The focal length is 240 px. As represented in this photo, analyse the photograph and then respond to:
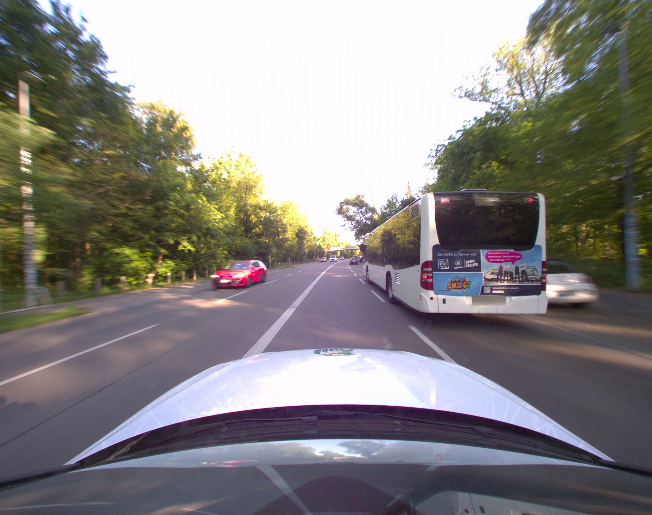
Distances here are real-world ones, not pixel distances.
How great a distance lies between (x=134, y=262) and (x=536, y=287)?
62.1 feet

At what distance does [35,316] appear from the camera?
6580mm

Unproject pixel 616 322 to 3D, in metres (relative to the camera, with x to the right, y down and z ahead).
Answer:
(6.21, 1.42, 5.30)

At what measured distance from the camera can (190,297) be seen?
33.6 ft

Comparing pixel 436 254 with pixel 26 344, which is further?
pixel 26 344

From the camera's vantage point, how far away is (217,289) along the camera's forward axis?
12500mm

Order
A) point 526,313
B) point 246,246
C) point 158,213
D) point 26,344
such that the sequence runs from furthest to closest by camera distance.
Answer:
point 246,246
point 158,213
point 26,344
point 526,313

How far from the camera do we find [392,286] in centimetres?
787

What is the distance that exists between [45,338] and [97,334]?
2.84 ft

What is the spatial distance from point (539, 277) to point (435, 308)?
183 cm

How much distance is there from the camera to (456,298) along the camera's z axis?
4.27 metres

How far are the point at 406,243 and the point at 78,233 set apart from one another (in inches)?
748

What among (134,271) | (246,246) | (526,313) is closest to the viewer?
(526,313)

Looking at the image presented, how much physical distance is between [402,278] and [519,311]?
2.68 m

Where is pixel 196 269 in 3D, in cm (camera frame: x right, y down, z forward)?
(-1205, 118, 2188)

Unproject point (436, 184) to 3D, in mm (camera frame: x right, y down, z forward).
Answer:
(1903, -1273, 4373)

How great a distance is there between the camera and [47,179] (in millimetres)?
6449

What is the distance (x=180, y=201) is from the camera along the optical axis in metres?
16.9

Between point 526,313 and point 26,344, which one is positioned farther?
point 26,344

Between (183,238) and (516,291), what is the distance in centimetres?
1843

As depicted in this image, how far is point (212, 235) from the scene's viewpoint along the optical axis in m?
19.7

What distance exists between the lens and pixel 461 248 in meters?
4.26

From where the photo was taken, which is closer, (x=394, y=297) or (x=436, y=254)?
(x=436, y=254)
